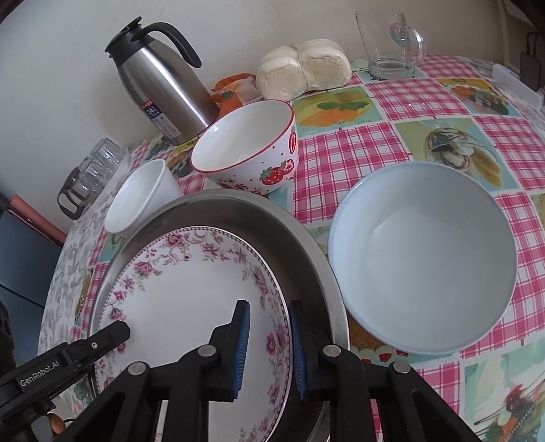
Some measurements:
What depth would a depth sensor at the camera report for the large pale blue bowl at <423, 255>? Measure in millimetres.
roughly 123 mm

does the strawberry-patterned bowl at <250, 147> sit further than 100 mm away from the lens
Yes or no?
yes

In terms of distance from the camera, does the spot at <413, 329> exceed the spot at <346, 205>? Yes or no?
no

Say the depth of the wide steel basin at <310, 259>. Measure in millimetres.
roughly 115 mm

